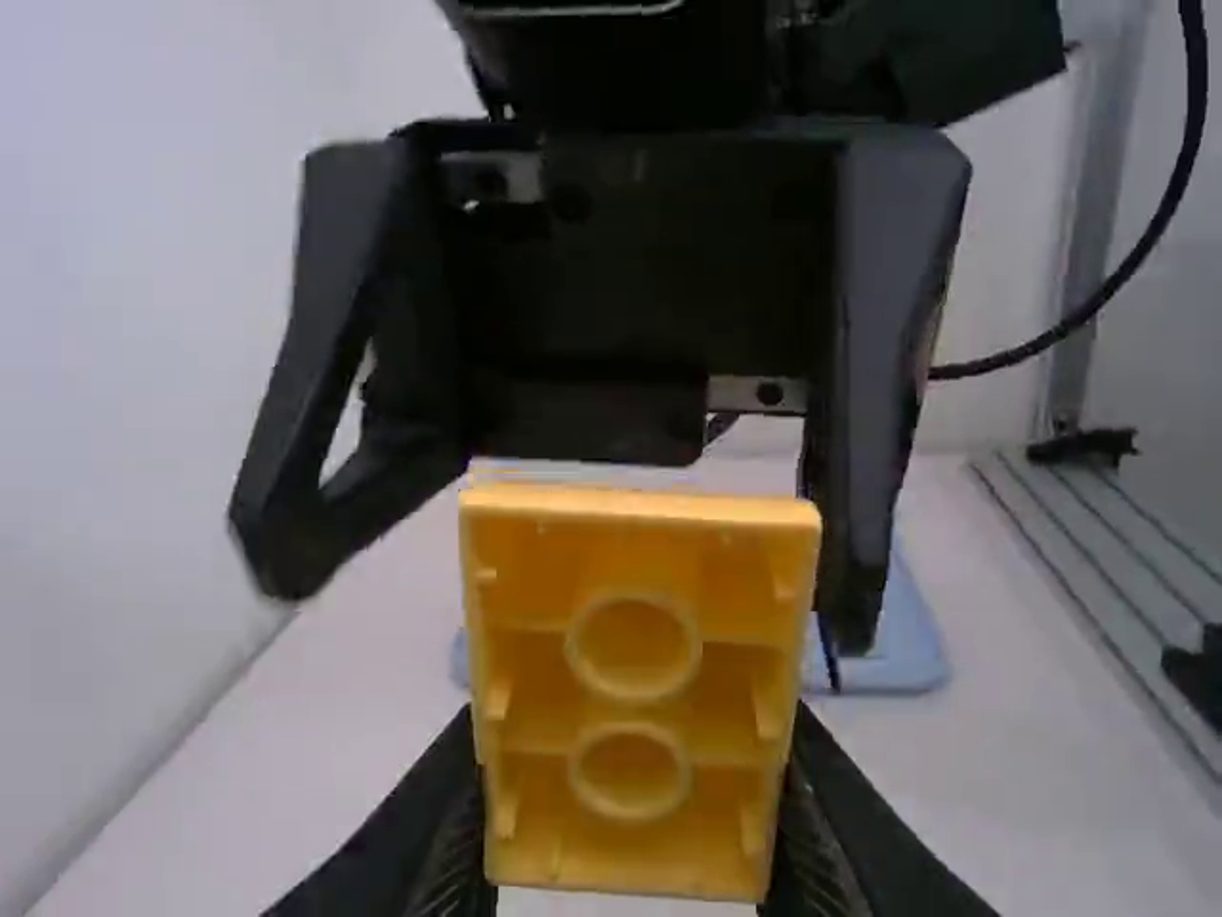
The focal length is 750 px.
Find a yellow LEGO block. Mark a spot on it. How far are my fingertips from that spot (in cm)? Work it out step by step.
Where the fingertips would meet: at (631, 736), depth ≈ 9.5 cm
Yellow LEGO block: at (636, 723), depth ≈ 7.2 cm
Forward = object depth - fingertip depth = 7.2 - 9.5 = -2.3 cm
Right of the fingertips ≈ 0.0 cm
Down from the fingertips ≈ -1.0 cm
Total distance = sqrt(forward^2 + right^2 + down^2) = sqrt((-2.3)^2 + 0.0^2 + (-1.0)^2) = 2.5 cm
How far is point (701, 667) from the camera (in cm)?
7.1
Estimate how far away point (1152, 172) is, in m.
0.816
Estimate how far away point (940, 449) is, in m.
0.962
